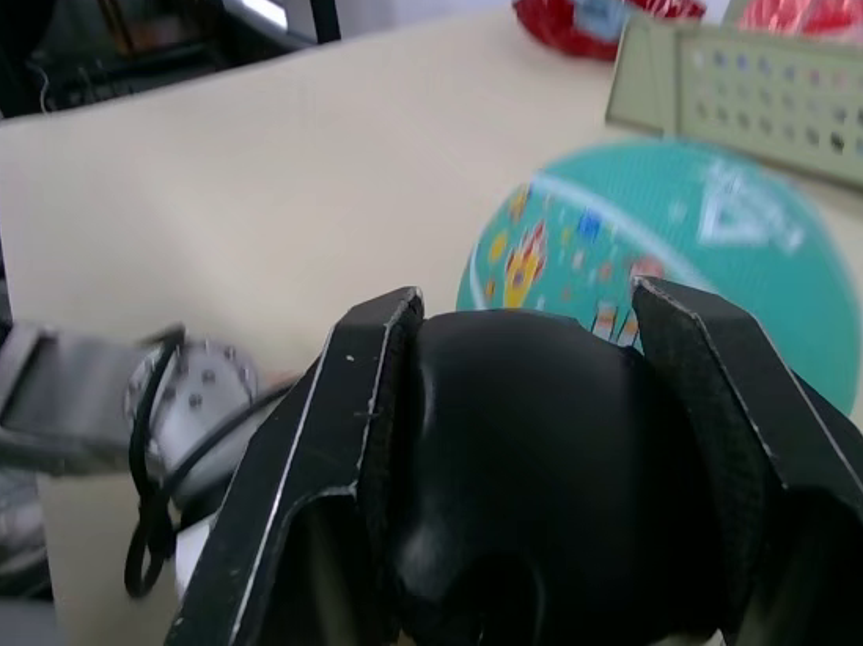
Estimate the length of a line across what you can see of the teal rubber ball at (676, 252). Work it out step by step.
Real size ≈ 14.5 cm
Edge pixels: (503, 206), (859, 302)
Size in pixels = √((859 - 503)² + (302 - 206)²) = 369 px
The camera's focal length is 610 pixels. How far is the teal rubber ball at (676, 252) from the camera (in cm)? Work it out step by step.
Depth = focal length × real size / size in pixels = 610 × 14.5 / 369 = 24.0 cm
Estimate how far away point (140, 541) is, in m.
0.230
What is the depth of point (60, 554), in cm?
29.3
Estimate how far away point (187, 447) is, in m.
0.250
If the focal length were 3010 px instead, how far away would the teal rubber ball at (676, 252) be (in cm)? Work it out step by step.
Depth = focal length × real size / size in pixels = 3010 × 14.5 / 369 = 118.3 cm
